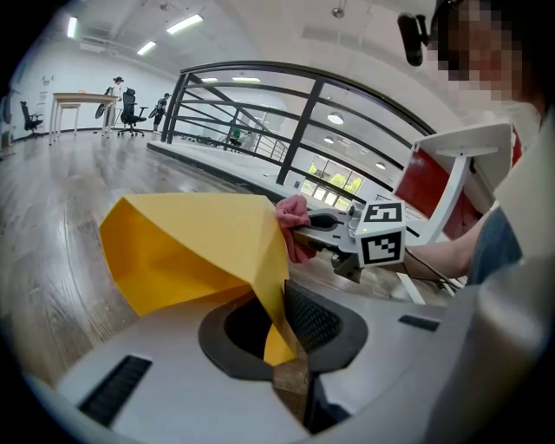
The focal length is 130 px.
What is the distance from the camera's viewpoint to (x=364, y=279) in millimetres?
455

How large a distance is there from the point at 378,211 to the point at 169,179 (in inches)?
35.36

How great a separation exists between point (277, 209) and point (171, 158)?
1.374 m

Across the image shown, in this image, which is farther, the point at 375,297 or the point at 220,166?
the point at 220,166

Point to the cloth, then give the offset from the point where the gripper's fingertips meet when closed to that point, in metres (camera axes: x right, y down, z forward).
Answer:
[293, 209], offset (0.019, -0.068, 0.110)

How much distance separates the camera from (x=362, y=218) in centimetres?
16.5

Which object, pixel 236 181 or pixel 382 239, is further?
pixel 236 181

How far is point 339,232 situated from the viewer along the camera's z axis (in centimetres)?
20.0

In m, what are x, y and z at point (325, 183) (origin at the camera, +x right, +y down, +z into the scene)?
(0.340, -0.246, 0.883)

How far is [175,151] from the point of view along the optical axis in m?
0.989

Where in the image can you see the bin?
[192, 246]

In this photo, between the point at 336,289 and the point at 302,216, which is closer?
the point at 302,216

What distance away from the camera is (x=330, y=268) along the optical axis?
450 mm

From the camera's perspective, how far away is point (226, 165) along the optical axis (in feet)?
3.303

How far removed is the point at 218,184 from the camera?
79.9 centimetres

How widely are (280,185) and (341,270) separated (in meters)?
0.820

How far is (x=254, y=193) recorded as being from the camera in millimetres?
882

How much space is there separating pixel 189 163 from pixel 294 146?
0.878 meters

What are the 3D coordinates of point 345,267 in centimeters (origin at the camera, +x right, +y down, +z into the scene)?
(11.5, 8.4, 19.9)
